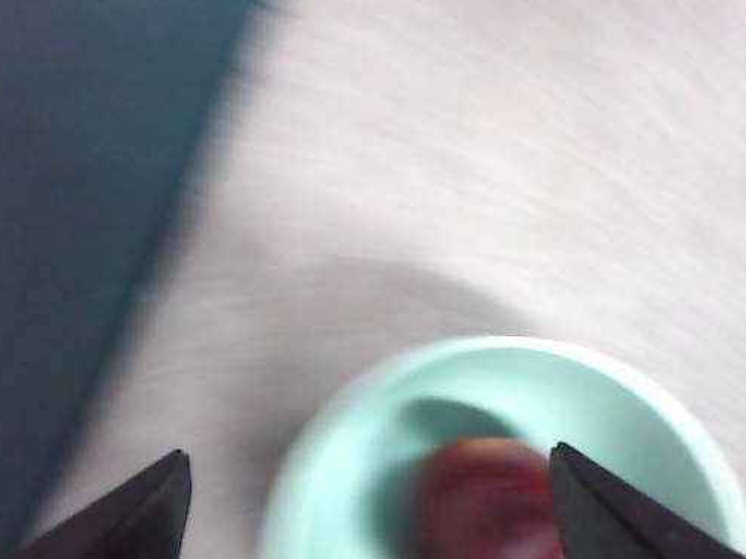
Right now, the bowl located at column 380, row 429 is 9.9 cm from the gripper tips.
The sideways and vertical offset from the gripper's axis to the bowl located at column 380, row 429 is 0.1 cm to the right and 4.6 cm down.
